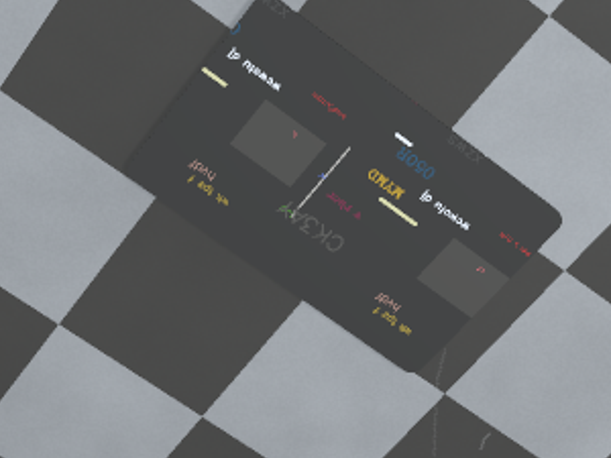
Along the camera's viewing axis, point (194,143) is 24.2 centimeters out.
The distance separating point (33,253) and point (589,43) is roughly 13.5 centimeters.
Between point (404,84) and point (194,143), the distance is 4.8 centimeters.
